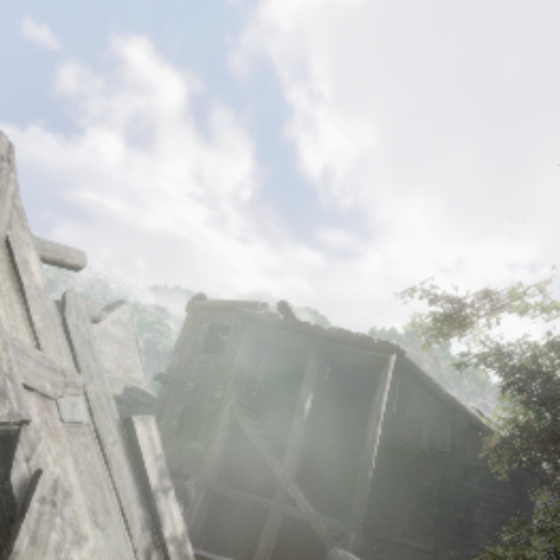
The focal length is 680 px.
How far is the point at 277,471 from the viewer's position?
66.1 ft

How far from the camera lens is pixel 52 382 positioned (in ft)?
18.3

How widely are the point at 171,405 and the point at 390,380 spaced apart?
286 inches

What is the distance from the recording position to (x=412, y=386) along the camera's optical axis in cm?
2255

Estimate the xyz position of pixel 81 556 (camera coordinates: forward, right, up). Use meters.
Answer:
(4.99, -1.47, -2.08)

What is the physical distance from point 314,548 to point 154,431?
1655 centimetres

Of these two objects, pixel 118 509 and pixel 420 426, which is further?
pixel 420 426

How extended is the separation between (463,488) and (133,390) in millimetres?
13503

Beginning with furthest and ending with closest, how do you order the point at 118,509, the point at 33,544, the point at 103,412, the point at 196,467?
the point at 196,467, the point at 103,412, the point at 118,509, the point at 33,544

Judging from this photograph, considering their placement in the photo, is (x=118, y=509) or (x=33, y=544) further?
(x=118, y=509)

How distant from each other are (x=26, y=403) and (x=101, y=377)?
3.79ft

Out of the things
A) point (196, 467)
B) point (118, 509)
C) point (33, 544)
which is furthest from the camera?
point (196, 467)

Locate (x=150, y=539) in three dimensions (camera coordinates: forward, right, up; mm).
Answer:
(5793, -1116, -2267)

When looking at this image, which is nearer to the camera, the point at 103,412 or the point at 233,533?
the point at 103,412

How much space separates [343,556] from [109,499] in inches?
166

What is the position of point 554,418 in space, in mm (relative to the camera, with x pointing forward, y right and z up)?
(13122, 5435, -2781)

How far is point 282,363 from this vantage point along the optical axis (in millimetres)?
23538

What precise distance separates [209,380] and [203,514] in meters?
4.14

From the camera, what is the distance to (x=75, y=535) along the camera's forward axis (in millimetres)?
5037

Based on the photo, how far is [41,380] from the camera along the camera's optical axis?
5487 mm

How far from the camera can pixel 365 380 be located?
22845 mm

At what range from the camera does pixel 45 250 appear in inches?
259

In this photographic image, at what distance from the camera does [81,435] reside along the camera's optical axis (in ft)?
18.7
